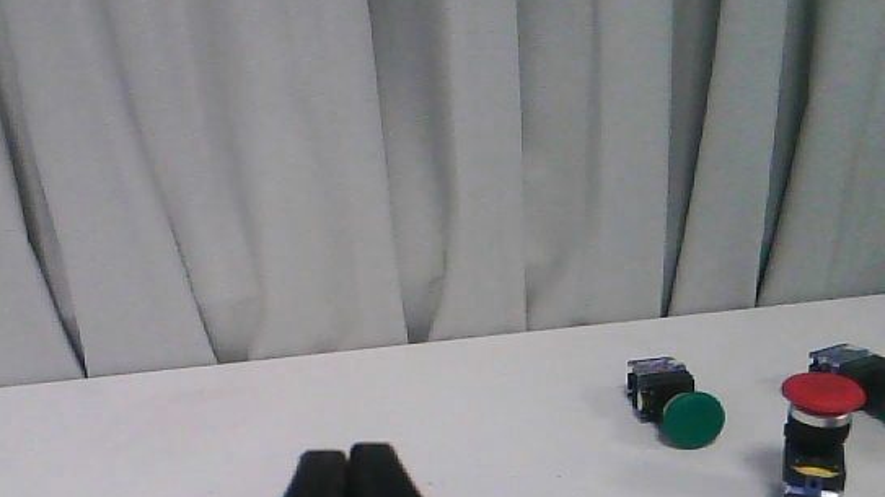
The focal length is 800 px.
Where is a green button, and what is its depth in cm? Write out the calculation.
Position in the image: (695, 416)
Edge pixels: (693, 393), (693, 447)
Apparent size = 447 − 393 = 54 px
Physical size ≈ 3.4 cm
Depth = focal length × physical size / apparent size = 800 × 3.4 / 54 = 50.4 cm
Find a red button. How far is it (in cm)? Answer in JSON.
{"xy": [814, 391], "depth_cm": 43.0}
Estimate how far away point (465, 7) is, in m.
0.560
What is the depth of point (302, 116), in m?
0.592
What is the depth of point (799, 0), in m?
0.588
